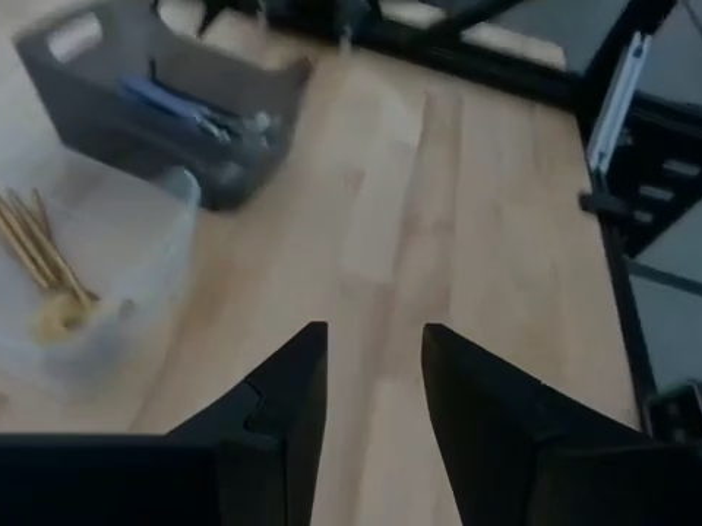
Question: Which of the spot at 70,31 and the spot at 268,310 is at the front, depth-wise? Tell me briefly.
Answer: Going with the spot at 268,310.

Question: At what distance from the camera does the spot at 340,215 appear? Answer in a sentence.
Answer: It's about 40.6 centimeters away.

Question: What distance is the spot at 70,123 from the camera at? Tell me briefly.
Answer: 36.0 centimeters.

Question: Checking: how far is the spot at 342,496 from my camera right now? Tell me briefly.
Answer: Estimated at 26.6 centimeters.

